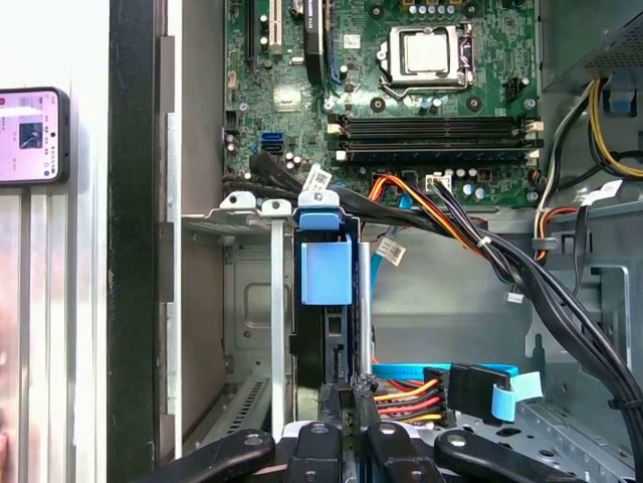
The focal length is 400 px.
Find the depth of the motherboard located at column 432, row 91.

~12.2 inches

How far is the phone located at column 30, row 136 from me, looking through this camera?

~12.6 inches

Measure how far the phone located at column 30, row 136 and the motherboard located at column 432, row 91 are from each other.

~12.8 inches

